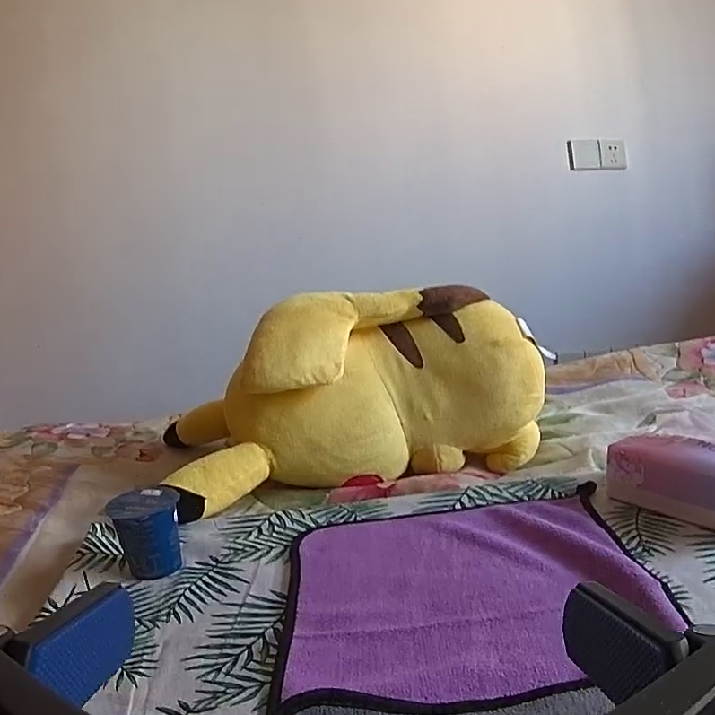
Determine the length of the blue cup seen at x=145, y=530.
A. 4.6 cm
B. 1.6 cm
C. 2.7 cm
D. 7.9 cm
D.
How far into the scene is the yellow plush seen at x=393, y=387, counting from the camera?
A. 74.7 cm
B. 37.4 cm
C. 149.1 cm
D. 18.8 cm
A.
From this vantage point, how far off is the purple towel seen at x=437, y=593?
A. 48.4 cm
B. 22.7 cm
A.
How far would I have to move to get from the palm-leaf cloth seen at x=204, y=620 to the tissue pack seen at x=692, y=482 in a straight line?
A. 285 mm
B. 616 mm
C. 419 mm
C.
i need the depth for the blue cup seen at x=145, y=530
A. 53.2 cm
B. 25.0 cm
A.
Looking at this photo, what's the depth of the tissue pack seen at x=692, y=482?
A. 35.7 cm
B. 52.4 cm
B.
